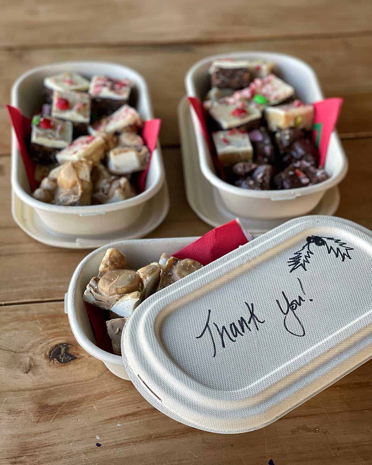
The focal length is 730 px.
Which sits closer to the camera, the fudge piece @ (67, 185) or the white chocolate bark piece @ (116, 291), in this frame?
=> Going with the white chocolate bark piece.
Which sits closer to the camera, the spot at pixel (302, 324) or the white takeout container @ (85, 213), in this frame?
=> Going with the spot at pixel (302, 324).
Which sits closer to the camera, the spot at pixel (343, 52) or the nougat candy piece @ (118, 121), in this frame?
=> Going with the nougat candy piece @ (118, 121).
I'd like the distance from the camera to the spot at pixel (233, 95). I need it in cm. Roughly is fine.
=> The spot at pixel (233, 95) sits about 72 cm away.
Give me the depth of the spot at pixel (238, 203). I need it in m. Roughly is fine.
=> About 0.64 m.
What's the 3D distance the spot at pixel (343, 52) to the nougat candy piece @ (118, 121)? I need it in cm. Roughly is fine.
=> That's roughly 31 cm.
